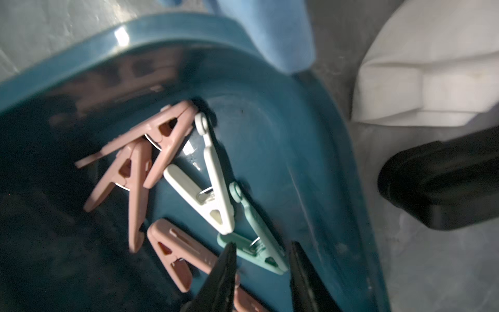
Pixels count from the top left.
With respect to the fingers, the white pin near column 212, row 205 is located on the left.
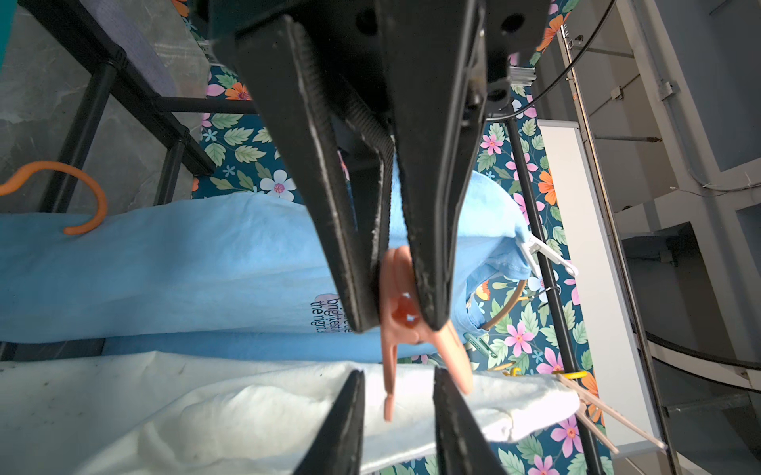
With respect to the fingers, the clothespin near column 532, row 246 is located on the right.
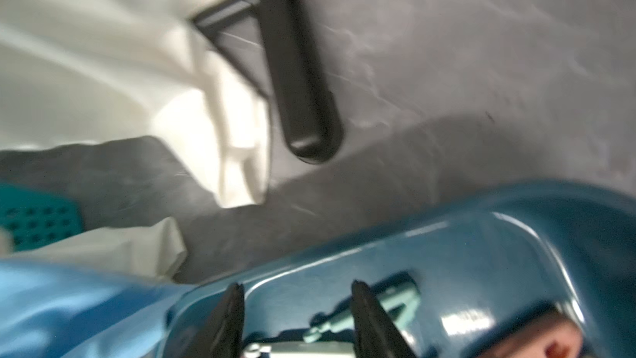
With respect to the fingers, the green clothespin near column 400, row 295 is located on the right.
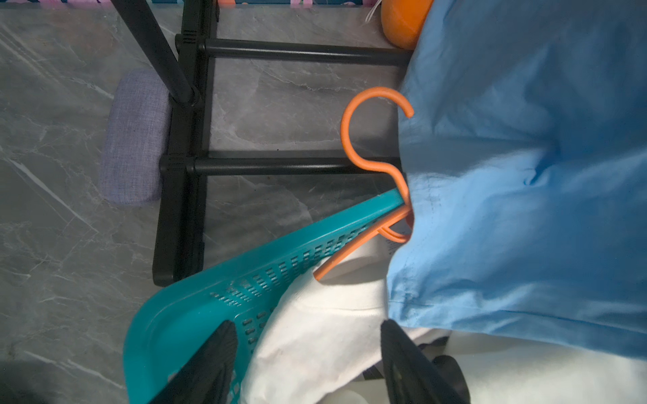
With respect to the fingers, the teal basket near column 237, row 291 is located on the left.
